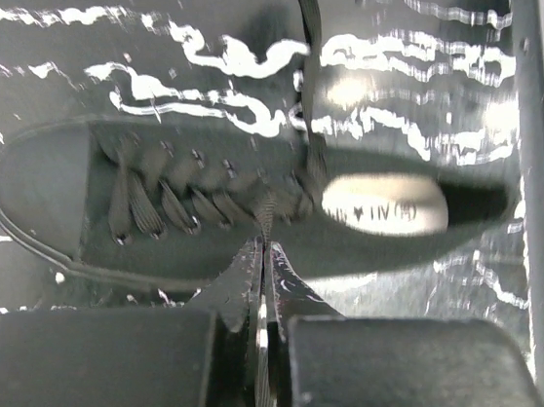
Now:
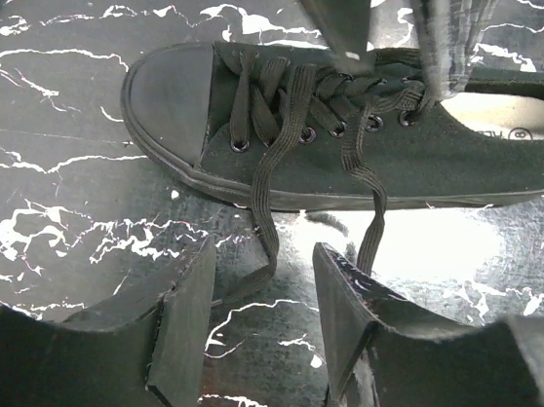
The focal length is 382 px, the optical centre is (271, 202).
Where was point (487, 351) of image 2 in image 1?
on the gripper
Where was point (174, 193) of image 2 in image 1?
[59, 275]
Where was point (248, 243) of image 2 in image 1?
hidden
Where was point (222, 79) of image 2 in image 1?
[101, 166]
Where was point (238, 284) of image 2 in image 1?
hidden
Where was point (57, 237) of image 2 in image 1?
out of view
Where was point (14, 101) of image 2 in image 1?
out of view
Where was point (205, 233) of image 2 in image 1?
hidden
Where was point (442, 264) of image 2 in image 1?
hidden
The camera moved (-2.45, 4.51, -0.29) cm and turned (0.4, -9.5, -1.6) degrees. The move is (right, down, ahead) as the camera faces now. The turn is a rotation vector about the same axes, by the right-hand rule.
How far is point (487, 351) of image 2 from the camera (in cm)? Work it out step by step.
Match in image 1: it moves with the camera, so can't triangulate
Estimated depth ≈ 4.0 cm
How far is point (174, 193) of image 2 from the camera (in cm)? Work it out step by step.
Match in image 1: (59, 275)
Lens distortion: small
Corrected for the turn = (59, 275) rotated by (-0.4, 9.5, 1.6) degrees = (134, 268)
Parallax in y = 268 - 193 = 75 px
Pixels from centre = 268 - 202 = 66 px
Depth = (focal length · move down - pixels from centre · move ahead) / parallax = (382 · 4.51 - 66 · (-0.29)) / 75 = (1722.82 - (-19.14)) / 75 = 1741.96 / 75 = 23.2 cm
